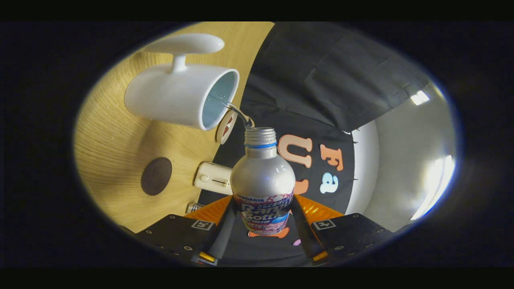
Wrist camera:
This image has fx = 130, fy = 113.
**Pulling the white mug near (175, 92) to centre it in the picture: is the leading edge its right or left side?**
right

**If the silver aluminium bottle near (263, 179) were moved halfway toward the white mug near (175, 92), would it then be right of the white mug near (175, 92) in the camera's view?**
yes

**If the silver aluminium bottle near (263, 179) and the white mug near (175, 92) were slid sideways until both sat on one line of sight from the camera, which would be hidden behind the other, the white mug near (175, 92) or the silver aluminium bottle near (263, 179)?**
the silver aluminium bottle

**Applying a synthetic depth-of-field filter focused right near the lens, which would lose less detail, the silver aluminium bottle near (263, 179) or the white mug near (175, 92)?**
the white mug

